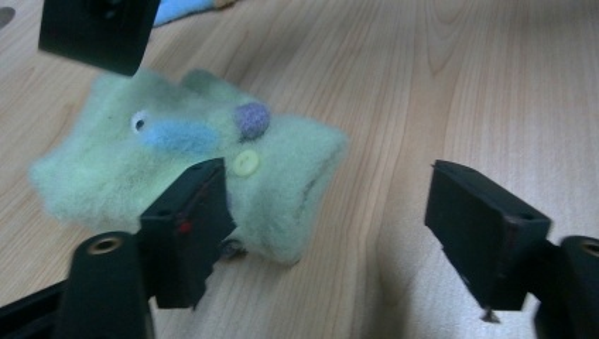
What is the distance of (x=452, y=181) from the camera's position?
82 mm

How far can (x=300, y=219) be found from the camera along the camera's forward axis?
0.400 feet

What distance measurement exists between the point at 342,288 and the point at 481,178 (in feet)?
0.22

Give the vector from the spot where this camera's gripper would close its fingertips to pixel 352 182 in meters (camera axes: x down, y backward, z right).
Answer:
(-0.001, -0.032, 0.016)

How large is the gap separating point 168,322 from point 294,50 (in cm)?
16.8

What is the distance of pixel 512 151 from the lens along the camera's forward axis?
14.3cm

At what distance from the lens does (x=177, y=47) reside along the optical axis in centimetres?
22.1

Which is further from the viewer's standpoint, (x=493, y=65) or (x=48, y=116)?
(x=48, y=116)

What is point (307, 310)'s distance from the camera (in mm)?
121

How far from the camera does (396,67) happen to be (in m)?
0.18

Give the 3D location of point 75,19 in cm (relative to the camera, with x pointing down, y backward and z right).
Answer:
(-4.0, -8.0, -5.9)

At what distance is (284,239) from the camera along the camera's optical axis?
12.0 centimetres

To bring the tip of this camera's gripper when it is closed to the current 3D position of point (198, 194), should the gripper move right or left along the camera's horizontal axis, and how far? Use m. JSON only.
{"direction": "left", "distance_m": 0.035}

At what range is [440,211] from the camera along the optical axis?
0.09 m

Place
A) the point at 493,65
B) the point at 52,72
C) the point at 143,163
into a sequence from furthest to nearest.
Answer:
the point at 52,72
the point at 493,65
the point at 143,163

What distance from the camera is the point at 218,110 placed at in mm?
124

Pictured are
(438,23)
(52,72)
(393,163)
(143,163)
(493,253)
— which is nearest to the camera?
(493,253)

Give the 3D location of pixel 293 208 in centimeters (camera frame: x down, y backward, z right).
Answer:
(1.5, -11.9, -0.2)

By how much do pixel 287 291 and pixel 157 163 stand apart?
0.07m

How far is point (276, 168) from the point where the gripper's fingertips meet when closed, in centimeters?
2.3

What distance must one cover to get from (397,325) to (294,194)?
0.06 metres

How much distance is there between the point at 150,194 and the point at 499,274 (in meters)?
0.10

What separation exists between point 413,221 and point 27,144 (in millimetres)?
232

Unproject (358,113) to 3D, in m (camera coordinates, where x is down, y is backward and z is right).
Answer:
(-0.031, -0.167, 0.032)

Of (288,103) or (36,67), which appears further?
(36,67)

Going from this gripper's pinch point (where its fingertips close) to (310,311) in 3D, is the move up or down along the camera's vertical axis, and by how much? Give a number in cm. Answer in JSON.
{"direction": "down", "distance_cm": 4.8}

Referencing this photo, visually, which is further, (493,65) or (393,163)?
(493,65)
